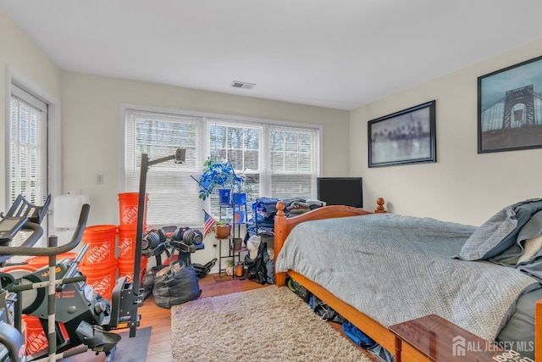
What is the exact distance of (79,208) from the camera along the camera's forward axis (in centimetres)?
246

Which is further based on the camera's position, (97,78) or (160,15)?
(97,78)

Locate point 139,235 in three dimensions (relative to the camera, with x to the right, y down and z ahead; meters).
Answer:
(-0.94, 0.39, 1.82)

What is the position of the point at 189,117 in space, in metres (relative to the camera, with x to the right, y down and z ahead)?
(-1.05, -0.82, 3.27)

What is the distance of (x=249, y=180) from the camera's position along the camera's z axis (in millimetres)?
3613

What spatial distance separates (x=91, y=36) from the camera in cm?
211

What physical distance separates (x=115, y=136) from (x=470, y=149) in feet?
12.7

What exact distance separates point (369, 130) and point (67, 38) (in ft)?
12.0

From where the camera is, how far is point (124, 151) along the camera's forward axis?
2.97 metres

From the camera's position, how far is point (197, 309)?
2342 mm

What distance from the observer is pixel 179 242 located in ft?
8.65

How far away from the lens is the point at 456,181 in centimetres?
276

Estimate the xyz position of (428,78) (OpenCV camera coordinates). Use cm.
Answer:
(182, -119, 294)

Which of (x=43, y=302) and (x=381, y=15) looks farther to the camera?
(x=381, y=15)

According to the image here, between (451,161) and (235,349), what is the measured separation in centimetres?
282

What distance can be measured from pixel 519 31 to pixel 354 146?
2.31 meters

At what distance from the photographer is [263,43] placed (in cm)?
221

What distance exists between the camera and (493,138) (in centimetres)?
242

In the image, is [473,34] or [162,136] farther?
[162,136]

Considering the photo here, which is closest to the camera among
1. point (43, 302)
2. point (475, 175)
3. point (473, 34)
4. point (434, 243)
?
point (43, 302)

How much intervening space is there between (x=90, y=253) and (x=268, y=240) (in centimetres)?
194

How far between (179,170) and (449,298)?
2.94 m

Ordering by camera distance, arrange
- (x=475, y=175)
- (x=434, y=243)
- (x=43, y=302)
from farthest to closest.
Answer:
(x=475, y=175) → (x=434, y=243) → (x=43, y=302)
